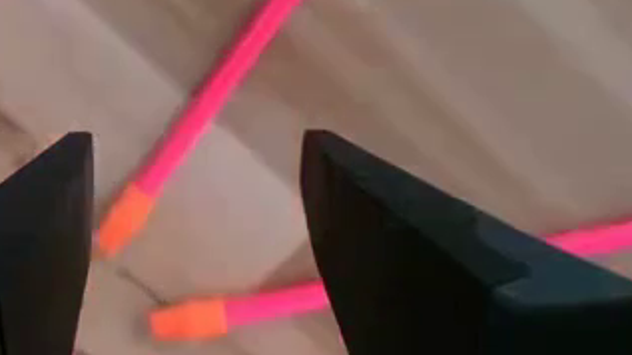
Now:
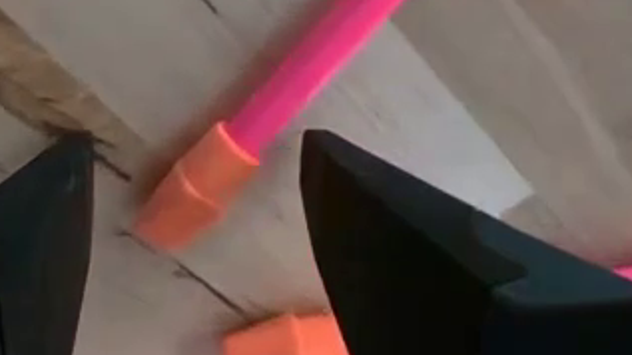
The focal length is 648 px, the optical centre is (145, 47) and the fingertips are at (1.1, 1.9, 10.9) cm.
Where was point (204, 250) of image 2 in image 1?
[133, 259]
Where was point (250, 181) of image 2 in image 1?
[155, 216]
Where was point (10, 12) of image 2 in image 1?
[24, 126]
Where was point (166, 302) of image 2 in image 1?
[114, 295]
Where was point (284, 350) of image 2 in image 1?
[186, 324]
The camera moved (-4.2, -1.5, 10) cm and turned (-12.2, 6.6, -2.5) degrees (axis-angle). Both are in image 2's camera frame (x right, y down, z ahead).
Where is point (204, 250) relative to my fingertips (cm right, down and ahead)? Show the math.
Match in image 1: (133, 259)
Lens distortion: small
With the camera's turn undone = (133, 259) rotated by (12.2, -6.6, 2.5) degrees = (54, 113)
Shift in x = 54 - 204 = -150 px
Pixels from centre = 54 - 145 = -91 px
Depth = (focal length * move right - pixels from centre * move ahead) / shift = (648 * (-4.2) - (-91) * 10) / (-150) = (-2721.6 - (-910)) / (-150) = -1811.6 / (-150) = 12.1 cm
Right of the camera = (x - centre x) * depth / focal length = (204 - 145) * 12.1 / 648 = 1.1 cm
Down from the camera = (y - centre y) * depth / focal length = (250 - 47) * 12.1 / 648 = 3.8 cm
From the fingertips = (right, down, depth) - fingertips = (1.1, 3.8, 12.1) - (1.1, 1.9, 10.9) = (0.0, 1.9, 1.2) cm
If I closed now, would that point be between the fingertips? no
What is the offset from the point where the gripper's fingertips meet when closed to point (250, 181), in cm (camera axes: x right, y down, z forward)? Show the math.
Match in image 1: (155, 216)
Lens distortion: small
With the camera's turn undone = (155, 216) rotated by (12.2, -6.6, 2.5) degrees = (77, 73)
Shift in x = 77 - 250 = -173 px
Pixels from centre = 77 - 145 = -68 px
Depth = (focal length * move right - pixels from centre * move ahead) / shift = (648 * (-4.2) - (-68) * 10) / (-173) = (-2721.6 - (-680)) / (-173) = -2041.6 / (-173) = 11.8 cm
Right of the camera = (x - centre x) * depth / focal length = (250 - 145) * 11.8 / 648 = 1.9 cm
Down from the camera = (y - centre y) * depth / focal length = (181 - 47) * 11.8 / 648 = 2.4 cm
From the fingertips = (right, down, depth) - fingertips = (1.9, 2.4, 11.8) - (1.1, 1.9, 10.9) = (0.8, 0.5, 0.9) cm
If I closed now, would that point be between the fingertips? maybe
